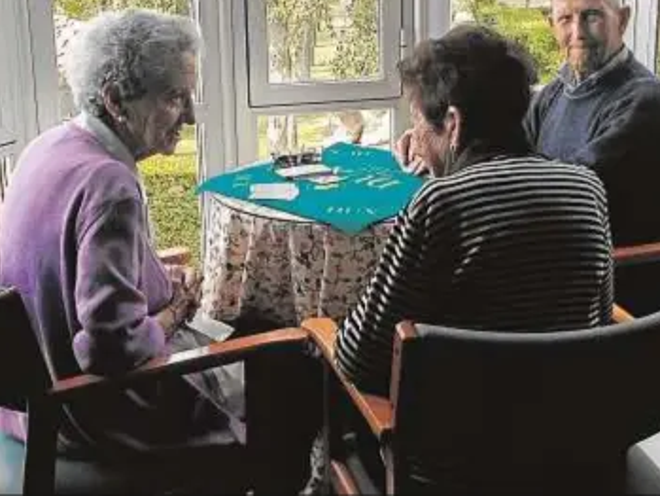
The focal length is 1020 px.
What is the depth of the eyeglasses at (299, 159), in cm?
264.3
